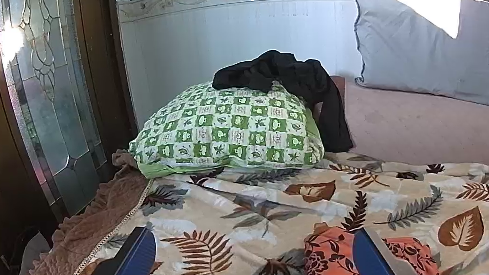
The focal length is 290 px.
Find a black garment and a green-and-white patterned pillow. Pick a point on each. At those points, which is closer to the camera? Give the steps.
Black garment: at (306, 78), depth ~ 82.8 cm
Green-and-white patterned pillow: at (233, 127), depth ~ 73.2 cm
Comparison: 73.2 < 82.8
Closer to the camera: green-and-white patterned pillow
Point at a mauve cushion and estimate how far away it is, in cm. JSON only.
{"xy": [393, 125], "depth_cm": 77.2}
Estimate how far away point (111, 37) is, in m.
1.097
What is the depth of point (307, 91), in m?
0.842
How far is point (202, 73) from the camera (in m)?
1.188
